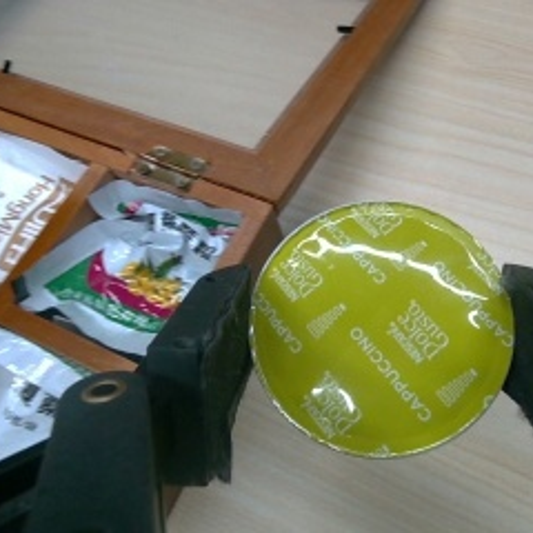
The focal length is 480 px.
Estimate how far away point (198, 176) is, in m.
0.17
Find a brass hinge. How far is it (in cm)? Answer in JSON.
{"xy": [165, 165], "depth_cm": 17.0}
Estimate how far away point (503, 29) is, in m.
0.26
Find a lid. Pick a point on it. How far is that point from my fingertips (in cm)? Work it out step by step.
Where the fingertips would meet: at (370, 294), depth ≈ 11.2 cm
Lid: at (383, 314), depth ≈ 8.7 cm
Ahead = object depth − fingertip depth = 8.7 − 11.2 = -2.5 cm
Right of the fingertips ≈ 0.0 cm
Down from the fingertips ≈ 0.2 cm
Distance = √(ahead² + right² + down²) = √((-2.5)² + 0.0² + 0.2²) = 2.5 cm
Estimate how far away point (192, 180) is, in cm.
16.7
